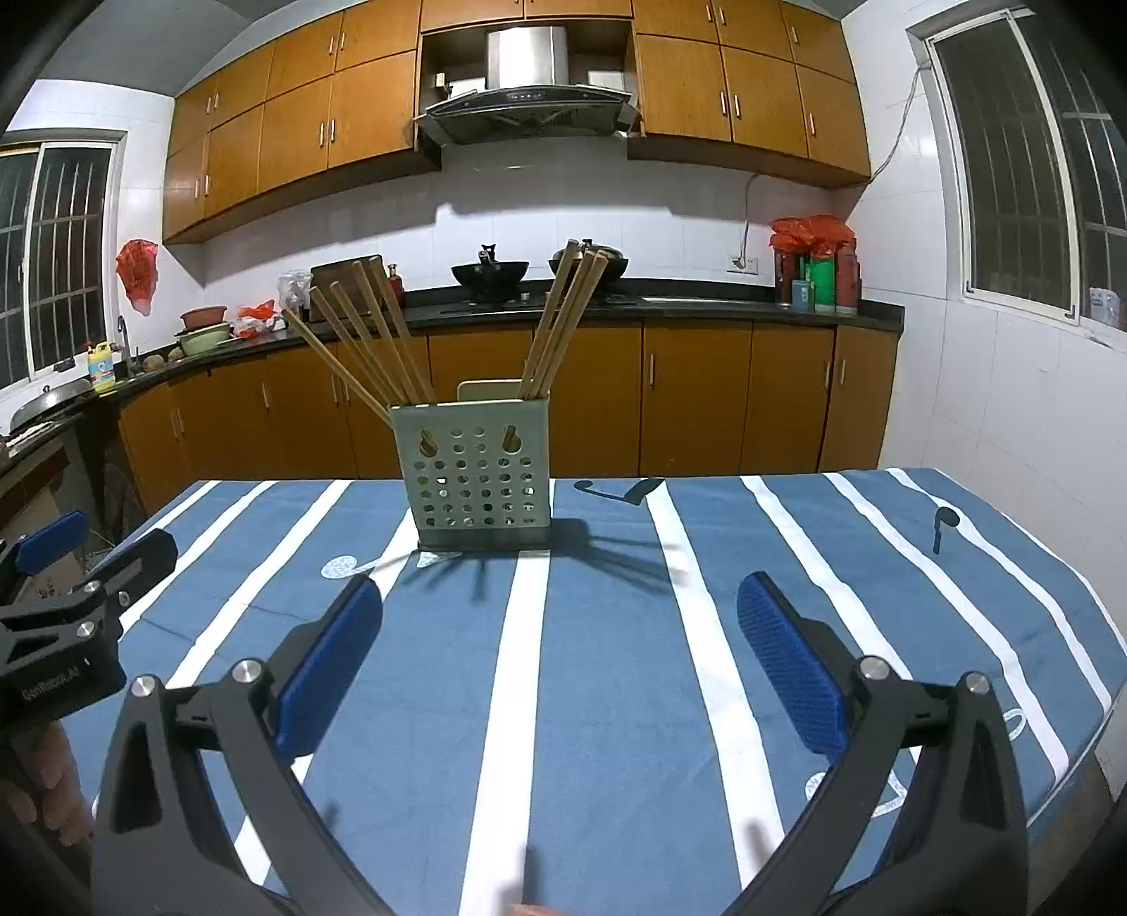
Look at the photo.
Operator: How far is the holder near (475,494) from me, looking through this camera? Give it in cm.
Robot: Roughly 37.0 centimeters
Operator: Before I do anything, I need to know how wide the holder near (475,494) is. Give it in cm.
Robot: Roughly 12.8 centimeters
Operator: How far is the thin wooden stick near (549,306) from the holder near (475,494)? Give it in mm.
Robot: Roughly 172 millimeters
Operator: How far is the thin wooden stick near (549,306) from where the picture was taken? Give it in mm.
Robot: Roughly 289 millimeters
